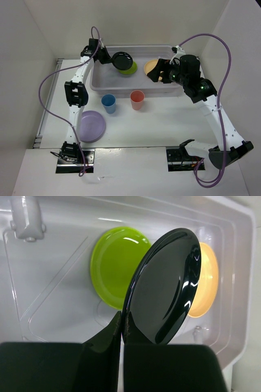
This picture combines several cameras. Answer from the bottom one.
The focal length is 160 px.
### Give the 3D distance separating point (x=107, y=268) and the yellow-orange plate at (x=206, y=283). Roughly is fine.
Roughly 34 cm.

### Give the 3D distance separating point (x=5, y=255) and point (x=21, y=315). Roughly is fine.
Roughly 8 cm.

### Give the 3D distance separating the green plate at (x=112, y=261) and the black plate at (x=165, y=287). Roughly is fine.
Roughly 12 cm.

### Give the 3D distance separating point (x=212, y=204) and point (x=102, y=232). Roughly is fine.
Roughly 21 cm.

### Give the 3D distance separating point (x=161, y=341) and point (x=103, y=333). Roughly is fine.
Roughly 14 cm.

